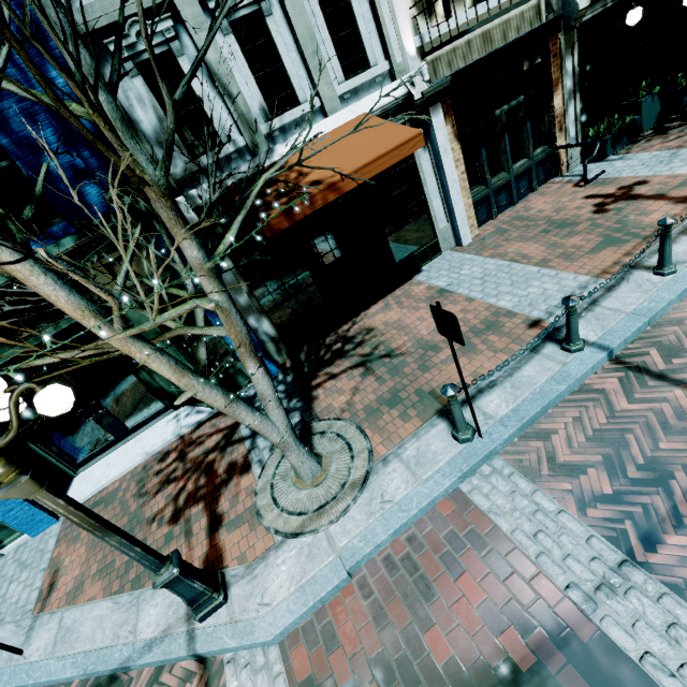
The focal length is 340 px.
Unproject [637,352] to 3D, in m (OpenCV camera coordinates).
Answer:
(3.80, 0.12, 4.44)

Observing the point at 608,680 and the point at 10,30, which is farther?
the point at 608,680

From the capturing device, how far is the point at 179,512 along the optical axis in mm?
5457

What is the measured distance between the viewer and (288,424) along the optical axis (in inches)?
174

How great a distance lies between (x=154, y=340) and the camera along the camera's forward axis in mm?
3391

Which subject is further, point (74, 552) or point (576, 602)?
point (74, 552)

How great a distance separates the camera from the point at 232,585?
4.11 meters

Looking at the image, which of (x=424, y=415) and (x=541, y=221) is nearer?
(x=424, y=415)

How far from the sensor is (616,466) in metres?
3.54

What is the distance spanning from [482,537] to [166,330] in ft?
19.7

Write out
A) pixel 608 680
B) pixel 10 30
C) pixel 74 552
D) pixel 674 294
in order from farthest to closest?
pixel 74 552, pixel 674 294, pixel 608 680, pixel 10 30

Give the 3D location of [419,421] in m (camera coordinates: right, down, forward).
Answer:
(1.07, 1.10, 4.88)

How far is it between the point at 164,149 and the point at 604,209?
821 cm

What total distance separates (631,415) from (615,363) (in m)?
0.86

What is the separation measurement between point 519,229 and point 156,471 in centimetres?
933

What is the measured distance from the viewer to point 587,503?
3.39 m

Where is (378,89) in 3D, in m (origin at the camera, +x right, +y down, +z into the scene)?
(0.69, -5.01, 6.77)

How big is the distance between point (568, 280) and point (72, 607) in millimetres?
9089

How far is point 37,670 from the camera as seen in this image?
430 cm

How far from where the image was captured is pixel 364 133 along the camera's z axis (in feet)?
19.5

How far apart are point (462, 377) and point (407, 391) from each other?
1.80 m

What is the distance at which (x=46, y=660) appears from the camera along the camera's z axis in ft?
14.3

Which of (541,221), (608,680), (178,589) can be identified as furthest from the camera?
(541,221)
